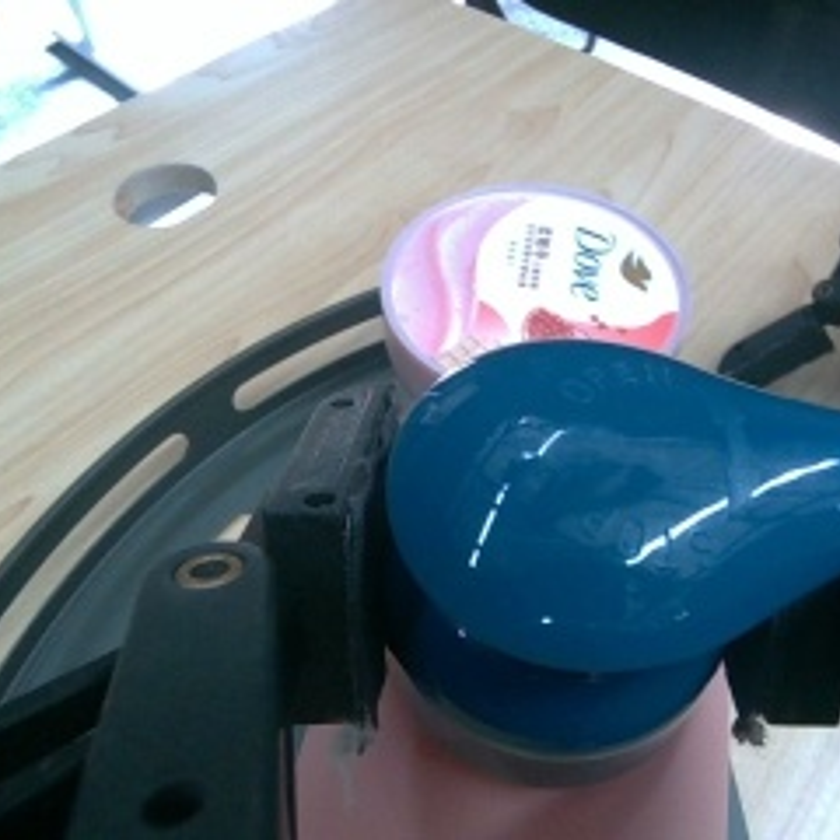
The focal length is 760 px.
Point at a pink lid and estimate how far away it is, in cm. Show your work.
Position in the image: (526, 264)
Opposite edges: (381, 305), (674, 253)
Span in pixels = sqrt((674 - 381)^2 + (305 - 253)^2) = 298 px
True span: about 9.6 cm
Distance = focal length * true span / span in pixels = 760 * 9.6 / 298 = 24.5 cm
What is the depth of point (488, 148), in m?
0.400
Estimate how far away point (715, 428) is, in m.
0.078
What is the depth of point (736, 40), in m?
1.220
